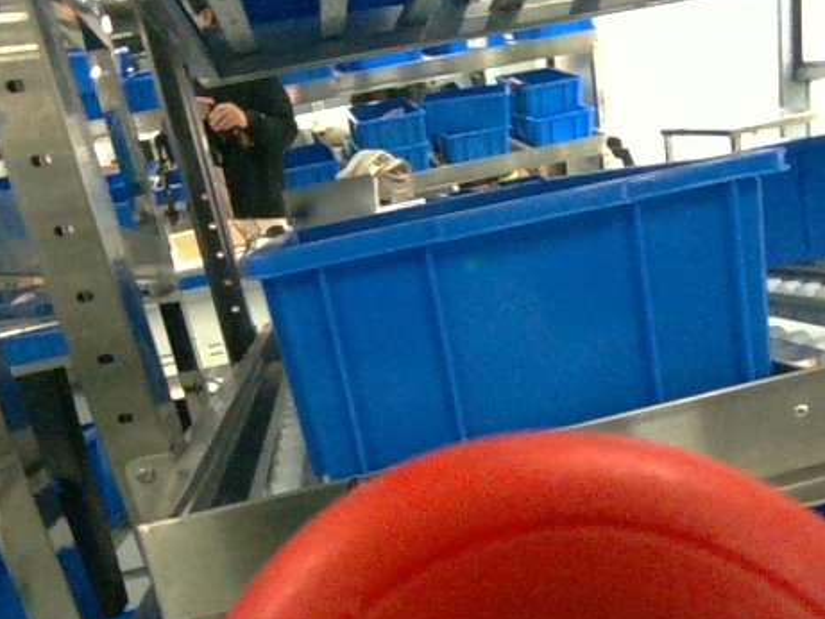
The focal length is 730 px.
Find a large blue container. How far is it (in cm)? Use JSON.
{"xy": [523, 306], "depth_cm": 47.3}
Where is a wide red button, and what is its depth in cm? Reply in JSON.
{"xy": [577, 612], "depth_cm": 13.0}
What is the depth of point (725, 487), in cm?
13.9
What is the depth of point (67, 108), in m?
0.507
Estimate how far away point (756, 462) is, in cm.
50.3
